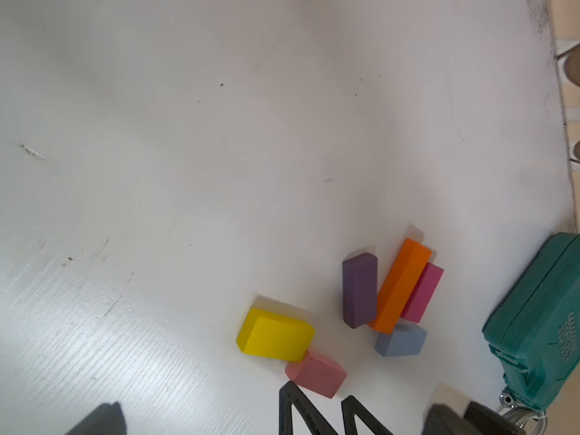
Query: will need to grip the small yellow block at (273, 335), how wide is it
A rough figure will do. Use a full sentence.
Result: Measured across, the small yellow block at (273, 335) comes to 3 centimeters.
Query: camera to the magenta block at (422, 292) distance pls
A rough figure will do. Use a full sentence.
Result: Measured from the camera, the magenta block at (422, 292) is 32 centimeters away.
Query: Need depth of the orange bar from the camera. A rough figure will do. Use a full sentence.
Result: Along the camera's viewing axis, the orange bar is 30 centimeters out.
